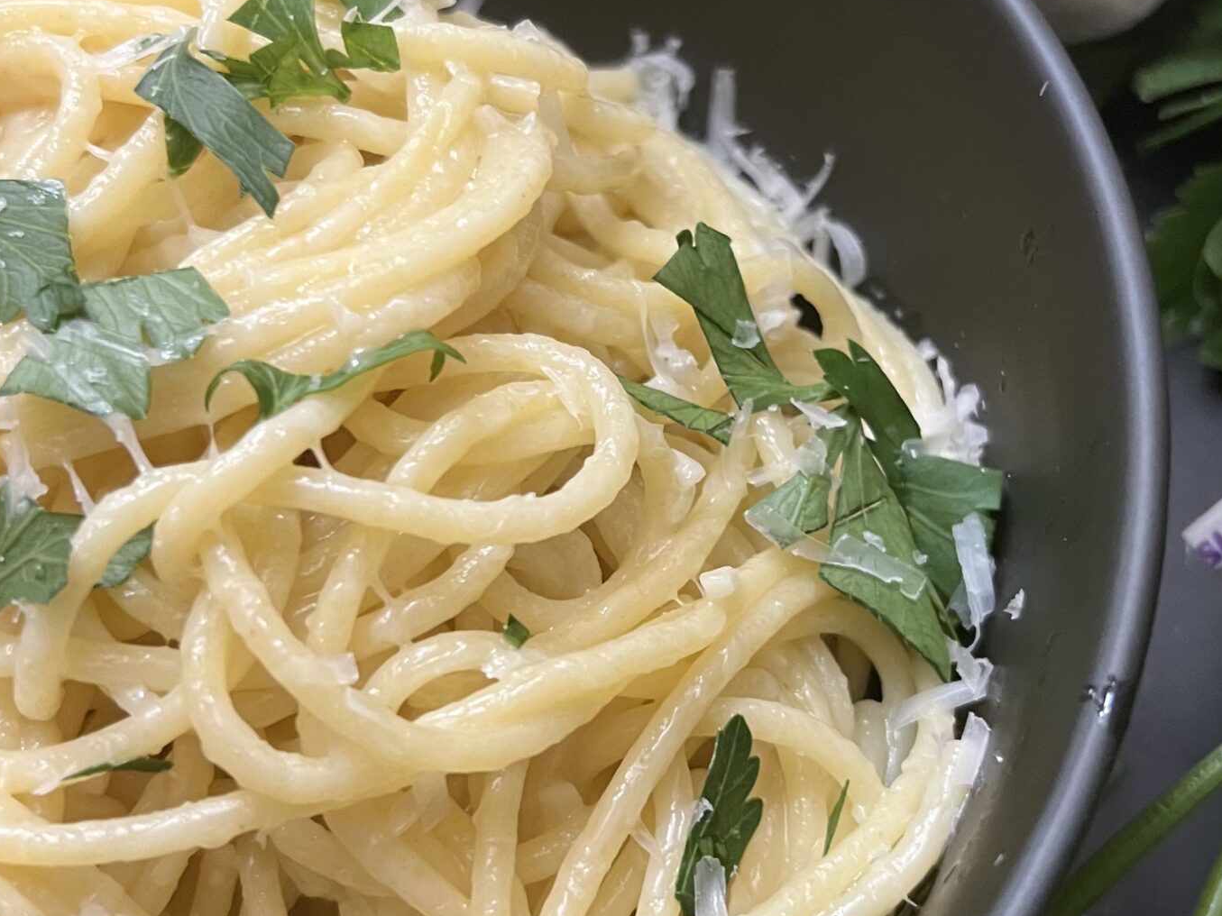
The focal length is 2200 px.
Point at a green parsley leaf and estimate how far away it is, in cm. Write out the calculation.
Pixel: (326, 382)
Opposite edges: (206, 397), (457, 350)
Apparent span = √((457 - 206)² + (397 - 350)²) = 255 px
Actual span ≈ 2.6 cm
Distance from the camera = focal length · actual span / apparent span = 2200 · 2.6 / 255 = 22.4 cm
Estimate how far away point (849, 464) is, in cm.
25.1
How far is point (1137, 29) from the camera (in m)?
0.34
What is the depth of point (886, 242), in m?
0.29
